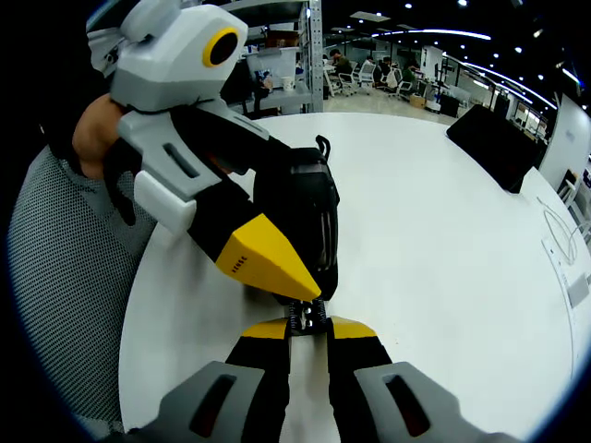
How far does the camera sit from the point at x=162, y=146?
6.7 cm.
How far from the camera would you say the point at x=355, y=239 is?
16.8 cm.
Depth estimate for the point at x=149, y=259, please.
16.2 cm.
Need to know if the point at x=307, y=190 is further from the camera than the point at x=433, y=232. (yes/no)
No.
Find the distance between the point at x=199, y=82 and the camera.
8.0 cm.
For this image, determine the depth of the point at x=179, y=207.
6.5 cm.
